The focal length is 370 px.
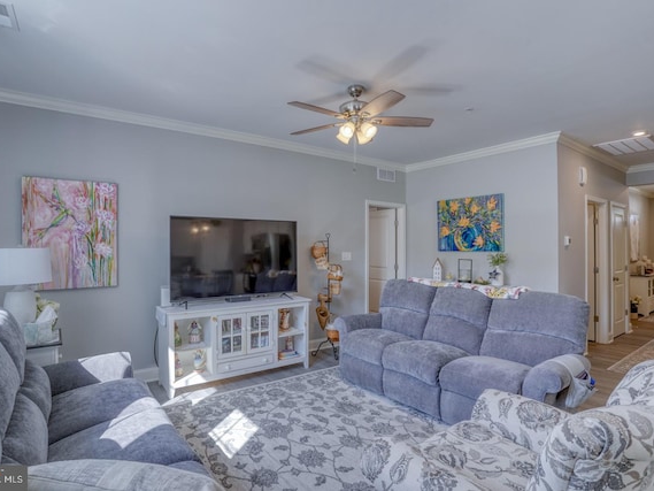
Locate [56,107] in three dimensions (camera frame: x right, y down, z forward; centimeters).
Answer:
(-234, -119, 317)

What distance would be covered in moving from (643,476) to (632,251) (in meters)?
8.96

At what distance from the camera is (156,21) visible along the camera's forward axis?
209cm

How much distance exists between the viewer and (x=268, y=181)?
443 centimetres

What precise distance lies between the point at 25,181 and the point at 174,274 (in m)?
1.41

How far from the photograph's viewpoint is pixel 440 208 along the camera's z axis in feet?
17.7

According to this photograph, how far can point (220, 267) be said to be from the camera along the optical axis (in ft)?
12.3

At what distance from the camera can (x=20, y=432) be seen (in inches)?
55.0

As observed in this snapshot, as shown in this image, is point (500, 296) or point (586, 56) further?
point (500, 296)

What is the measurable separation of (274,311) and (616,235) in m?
5.12

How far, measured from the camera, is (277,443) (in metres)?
2.51

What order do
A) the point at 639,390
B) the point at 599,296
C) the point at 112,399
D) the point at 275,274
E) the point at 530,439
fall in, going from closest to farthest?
the point at 639,390 → the point at 530,439 → the point at 112,399 → the point at 275,274 → the point at 599,296

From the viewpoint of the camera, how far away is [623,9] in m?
2.05

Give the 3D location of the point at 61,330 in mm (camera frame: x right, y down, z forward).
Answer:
(-2317, 741, 3197)

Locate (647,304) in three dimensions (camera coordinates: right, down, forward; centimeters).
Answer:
(623, 114, 749)

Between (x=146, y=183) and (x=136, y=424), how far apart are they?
254 centimetres

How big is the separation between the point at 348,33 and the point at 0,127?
290cm

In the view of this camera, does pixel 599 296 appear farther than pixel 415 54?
Yes

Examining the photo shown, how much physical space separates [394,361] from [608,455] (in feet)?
7.46

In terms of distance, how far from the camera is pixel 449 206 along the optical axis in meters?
5.26

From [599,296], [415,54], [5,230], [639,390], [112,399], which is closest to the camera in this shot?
[639,390]

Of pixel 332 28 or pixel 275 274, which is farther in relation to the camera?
pixel 275 274

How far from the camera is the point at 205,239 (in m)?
3.66
